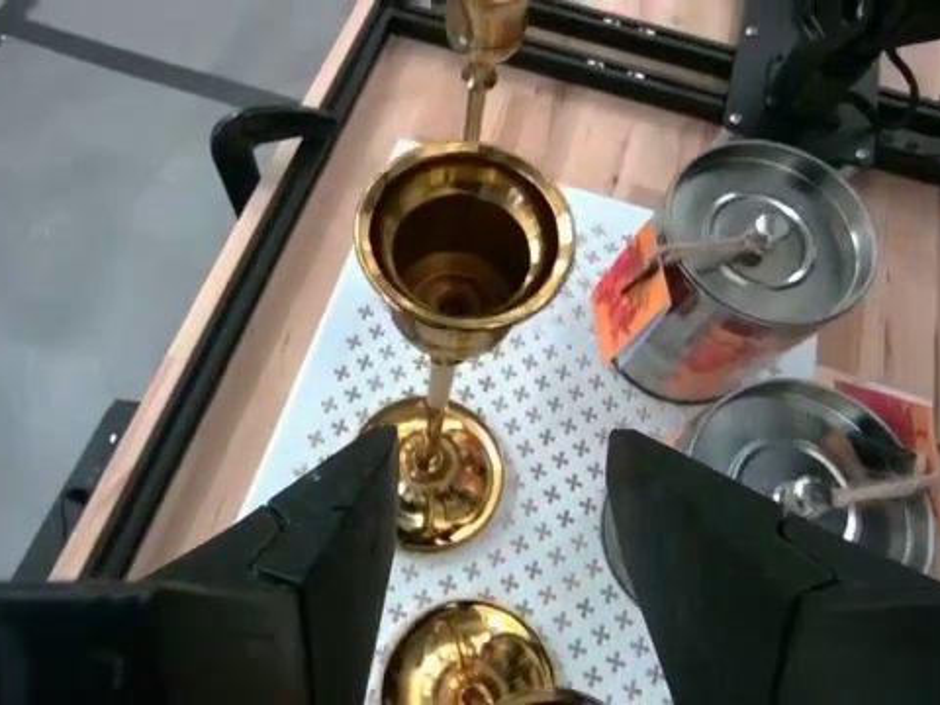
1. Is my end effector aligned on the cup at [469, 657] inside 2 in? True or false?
False
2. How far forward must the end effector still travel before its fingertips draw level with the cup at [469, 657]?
~3.4 in
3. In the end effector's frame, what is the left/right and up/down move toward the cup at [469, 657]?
Left: 0.1 in; down: 5.1 in
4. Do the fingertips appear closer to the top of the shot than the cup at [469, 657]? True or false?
True
